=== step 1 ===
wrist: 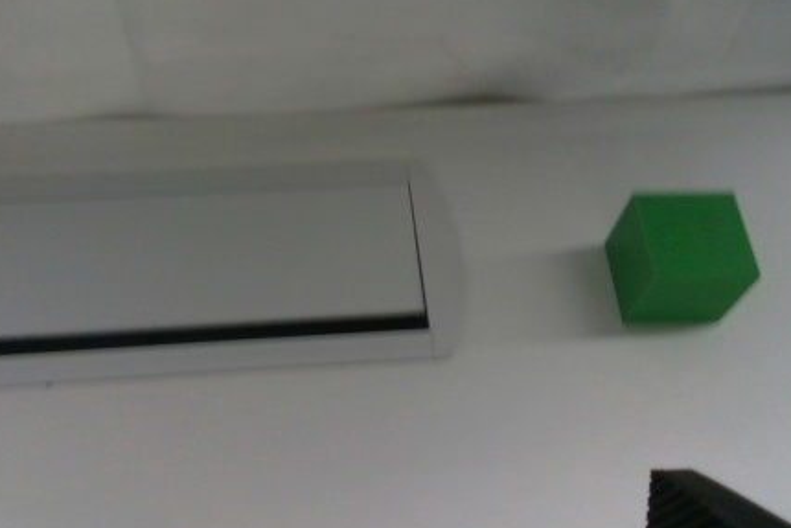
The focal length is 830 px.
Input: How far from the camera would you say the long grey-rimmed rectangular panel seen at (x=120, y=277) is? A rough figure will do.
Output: around 0.45 m
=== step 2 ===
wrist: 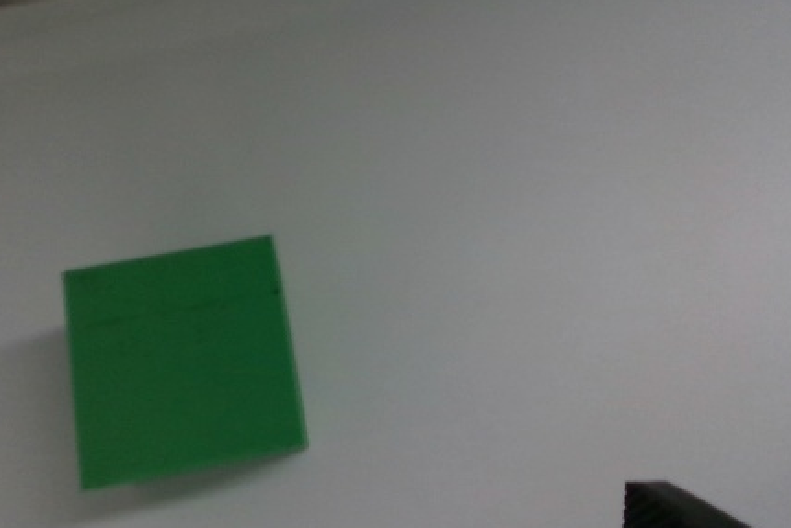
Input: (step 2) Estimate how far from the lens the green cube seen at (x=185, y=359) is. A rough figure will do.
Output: around 0.20 m
